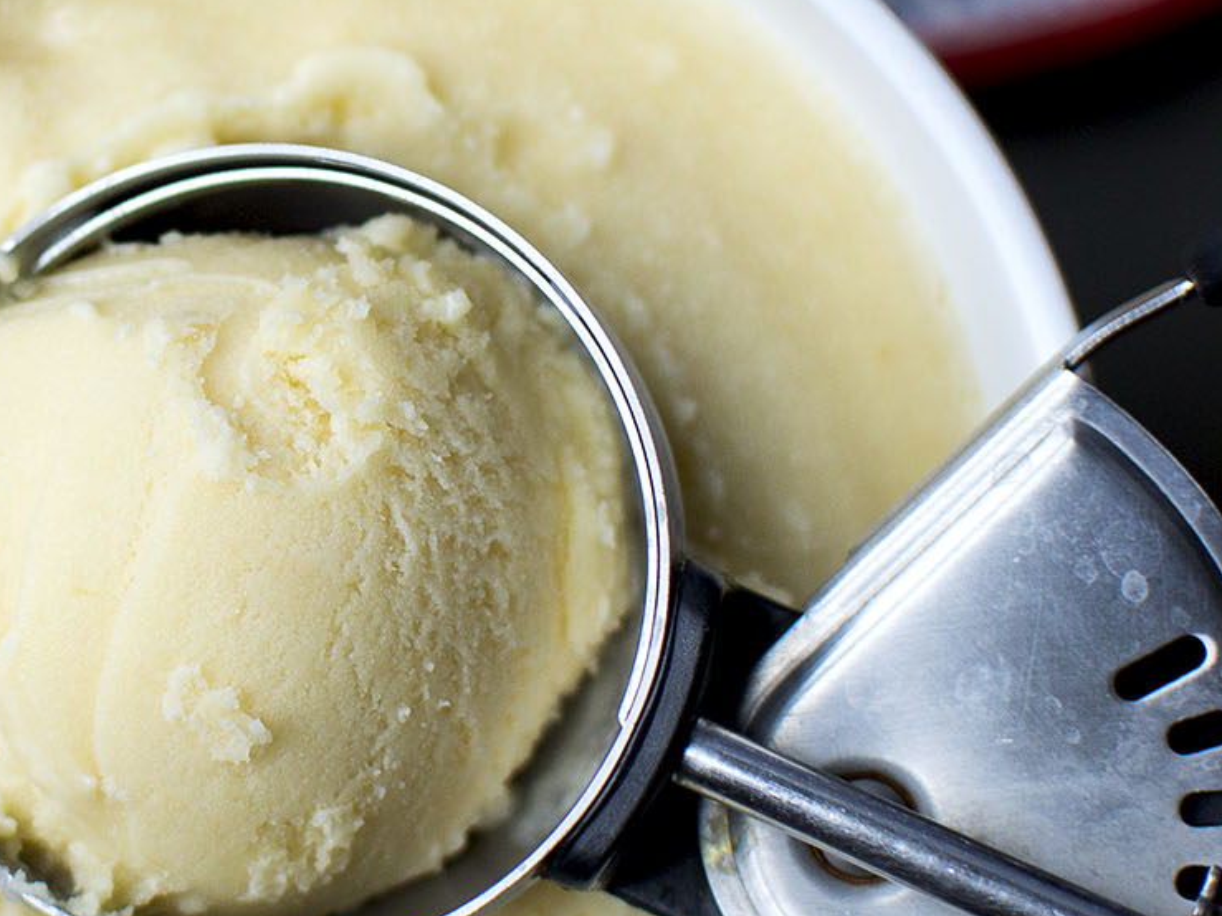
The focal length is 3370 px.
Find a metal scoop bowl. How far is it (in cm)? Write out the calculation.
Pixel: (611, 678)
Edges: (152, 161), (539, 870)
Span in pixels = √((539 − 152)² + (870 − 161)²) = 808 px
Physical span ≈ 5.6 cm
Distance = focal length × physical span / span in pixels = 3370 × 5.6 / 808 = 23.4 cm
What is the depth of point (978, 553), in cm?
22.5
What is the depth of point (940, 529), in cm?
22.6
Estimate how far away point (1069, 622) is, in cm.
22.5
